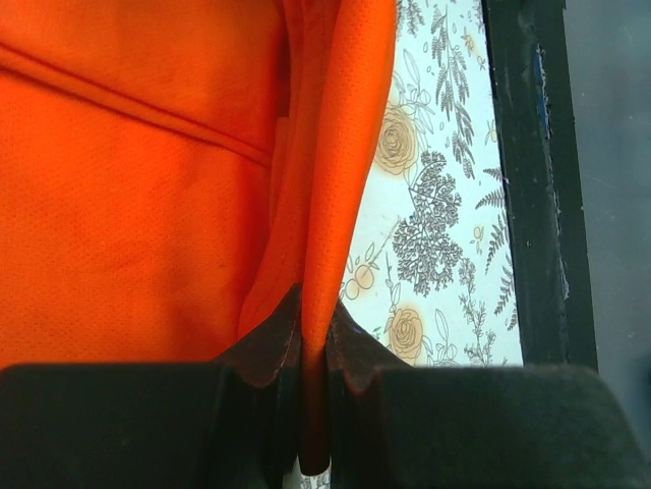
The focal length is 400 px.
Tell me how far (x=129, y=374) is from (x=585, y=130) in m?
0.446

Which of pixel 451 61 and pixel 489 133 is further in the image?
pixel 489 133

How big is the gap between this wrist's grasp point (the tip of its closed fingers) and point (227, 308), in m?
0.033

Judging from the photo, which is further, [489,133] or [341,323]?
[489,133]

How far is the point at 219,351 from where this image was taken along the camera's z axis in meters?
0.149

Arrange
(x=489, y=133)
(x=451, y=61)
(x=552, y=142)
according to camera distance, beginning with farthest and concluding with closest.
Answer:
(x=552, y=142) > (x=489, y=133) > (x=451, y=61)

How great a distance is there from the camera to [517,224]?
0.290 m

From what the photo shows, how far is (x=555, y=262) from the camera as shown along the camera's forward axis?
32.0cm

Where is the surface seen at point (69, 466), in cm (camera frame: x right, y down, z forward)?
(-1.8, 1.6, 2.9)

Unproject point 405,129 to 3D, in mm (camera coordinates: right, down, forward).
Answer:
(49, -66, 224)

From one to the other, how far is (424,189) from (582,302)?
0.723 feet

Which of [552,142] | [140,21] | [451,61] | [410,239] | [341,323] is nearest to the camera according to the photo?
[341,323]

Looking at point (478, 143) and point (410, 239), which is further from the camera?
point (478, 143)

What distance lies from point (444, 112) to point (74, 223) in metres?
0.210

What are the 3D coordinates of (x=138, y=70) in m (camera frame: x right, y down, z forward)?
(-0.058, -0.058, 0.129)

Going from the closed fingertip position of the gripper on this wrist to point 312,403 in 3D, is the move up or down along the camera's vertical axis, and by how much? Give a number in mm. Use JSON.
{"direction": "down", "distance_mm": 19}

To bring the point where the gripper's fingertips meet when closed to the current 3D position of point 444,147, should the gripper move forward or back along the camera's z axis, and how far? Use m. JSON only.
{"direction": "forward", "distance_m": 0.094}

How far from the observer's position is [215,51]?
0.145 m

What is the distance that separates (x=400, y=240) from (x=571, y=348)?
219 millimetres

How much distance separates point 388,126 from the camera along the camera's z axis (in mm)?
215

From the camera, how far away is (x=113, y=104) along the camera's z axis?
128 millimetres

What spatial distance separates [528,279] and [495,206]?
2.59 inches

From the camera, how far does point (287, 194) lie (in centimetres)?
14.8

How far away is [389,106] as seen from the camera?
0.710 ft

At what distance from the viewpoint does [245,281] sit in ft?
0.513

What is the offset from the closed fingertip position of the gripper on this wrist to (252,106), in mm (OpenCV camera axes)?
(-24, -74, 7)

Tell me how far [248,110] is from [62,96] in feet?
0.204
